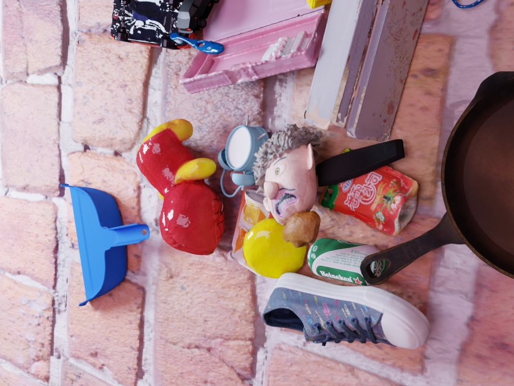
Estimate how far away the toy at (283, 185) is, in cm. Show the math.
Edge pixels: (295, 124), (293, 245)
Actual size ≈ 16.2 cm
Size in the image = sqrt((295 - 293)^2 + (245 - 124)^2) = 121 px
Focal length ≈ 550 px
Distance from the camera = focal length * actual size / size in the image = 550 * 16.2 / 121 = 73.6 cm
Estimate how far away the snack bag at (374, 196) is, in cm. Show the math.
Edge pixels: (327, 187), (408, 222)
Actual size ≈ 11.7 cm
Size in the image = sqrt((408 - 327)^2 + (222 - 187)^2) = 88 px
Distance from the camera = focal length * actual size / size in the image = 550 * 11.7 / 88 = 73.1 cm
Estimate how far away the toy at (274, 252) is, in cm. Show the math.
Edge pixels: (249, 230), (295, 272)
Actual size ≈ 9.0 cm
Size in the image = sqrt((295 - 249)^2 + (272 - 230)^2) = 62 px
Distance from the camera = focal length * actual size / size in the image = 550 * 9.0 / 62 = 79.8 cm
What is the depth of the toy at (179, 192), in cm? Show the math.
Edge pixels: (162, 123), (208, 254)
Actual size ≈ 21.9 cm
Size in the image = sqrt((208 - 162)^2 + (254 - 123)^2) = 139 px
Distance from the camera = focal length * actual size / size in the image = 550 * 21.9 / 139 = 86.7 cm
